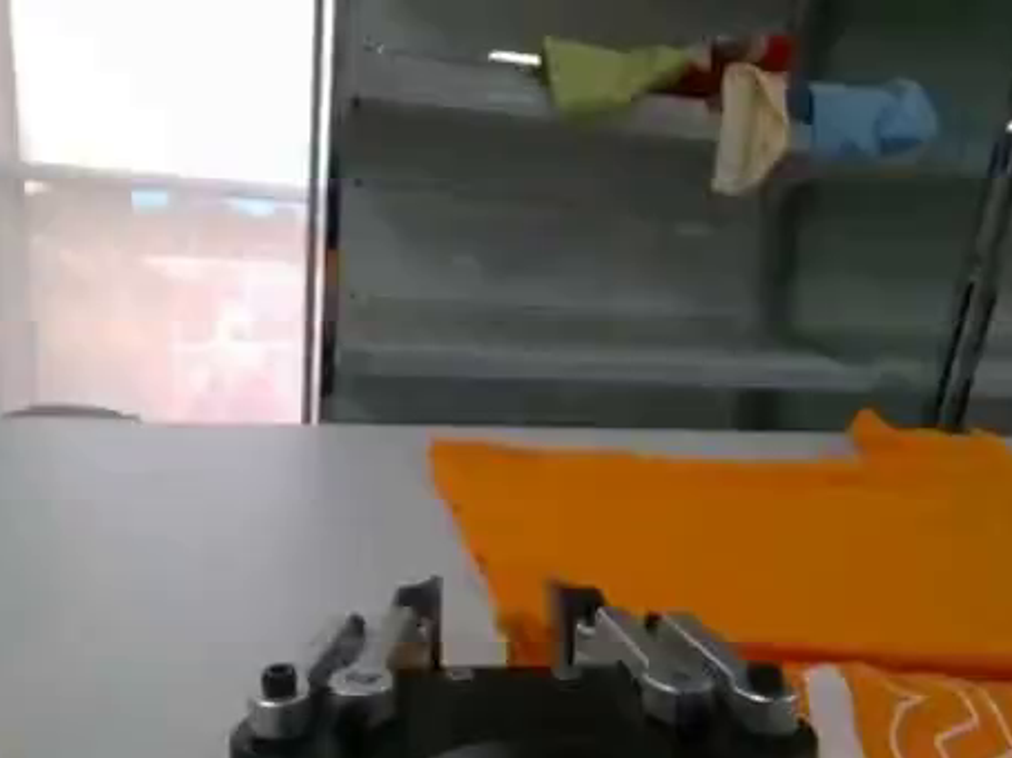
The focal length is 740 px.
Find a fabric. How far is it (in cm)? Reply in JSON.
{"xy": [752, 146], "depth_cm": 104.7}
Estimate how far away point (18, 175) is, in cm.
138.7
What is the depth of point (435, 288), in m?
1.382
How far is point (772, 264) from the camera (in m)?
1.491
